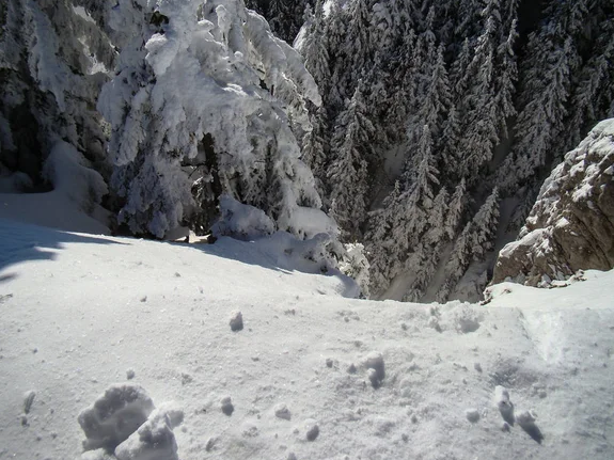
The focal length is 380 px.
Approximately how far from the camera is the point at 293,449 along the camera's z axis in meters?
2.48

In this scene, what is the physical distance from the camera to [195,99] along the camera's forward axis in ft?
26.0

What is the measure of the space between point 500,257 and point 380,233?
9954 mm

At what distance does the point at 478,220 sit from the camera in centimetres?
2069

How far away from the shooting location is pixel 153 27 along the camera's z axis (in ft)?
25.3

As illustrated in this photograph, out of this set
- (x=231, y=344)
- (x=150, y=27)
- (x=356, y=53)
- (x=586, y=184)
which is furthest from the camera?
(x=356, y=53)

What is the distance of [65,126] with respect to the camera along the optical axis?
1068 centimetres

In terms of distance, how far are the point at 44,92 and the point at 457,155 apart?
64.0 feet

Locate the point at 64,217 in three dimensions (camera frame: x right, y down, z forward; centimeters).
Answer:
(-606, -32, 943)

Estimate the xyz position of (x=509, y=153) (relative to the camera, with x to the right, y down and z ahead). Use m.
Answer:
(11.55, -4.39, 21.74)

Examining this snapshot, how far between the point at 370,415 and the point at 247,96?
698 cm

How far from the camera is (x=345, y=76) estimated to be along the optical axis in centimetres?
2358

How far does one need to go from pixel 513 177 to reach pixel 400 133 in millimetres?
6898

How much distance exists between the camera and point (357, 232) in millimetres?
23456

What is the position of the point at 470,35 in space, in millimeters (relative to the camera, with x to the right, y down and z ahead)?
(9410, -11207, 21922)

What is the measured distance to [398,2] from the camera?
22069mm

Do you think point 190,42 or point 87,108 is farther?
point 87,108

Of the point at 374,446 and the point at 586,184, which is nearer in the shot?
the point at 374,446

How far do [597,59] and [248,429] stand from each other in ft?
78.9

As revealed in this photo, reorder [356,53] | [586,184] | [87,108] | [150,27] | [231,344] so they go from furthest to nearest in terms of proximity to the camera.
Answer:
[356,53], [87,108], [586,184], [150,27], [231,344]

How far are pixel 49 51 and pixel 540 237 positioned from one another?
1426 centimetres

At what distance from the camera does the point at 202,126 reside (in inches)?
321

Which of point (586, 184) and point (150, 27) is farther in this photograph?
point (586, 184)
